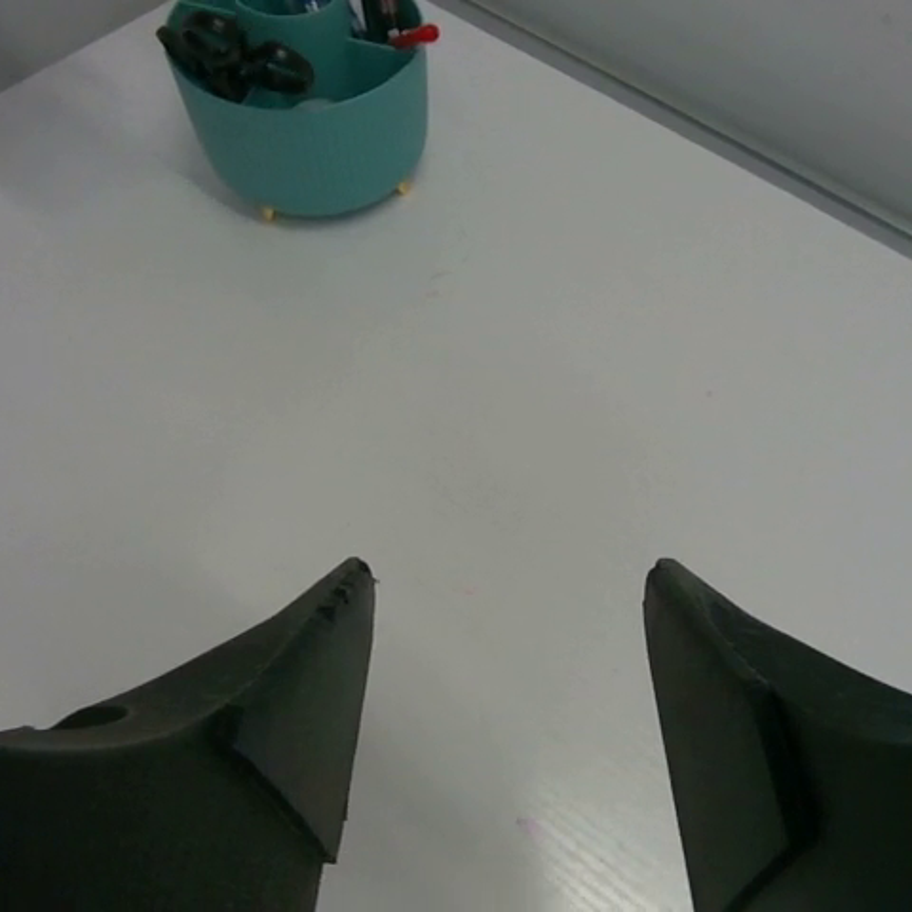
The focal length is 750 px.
Input: The organiser at (320, 143) is on the left or the right of the end effector?
Output: Left.
Input: Would a 8 inches advance of the TCP along its approach vector fall short of the organiser at (320, 143)? Write 1 for yes and 0 for no.
Output: 1
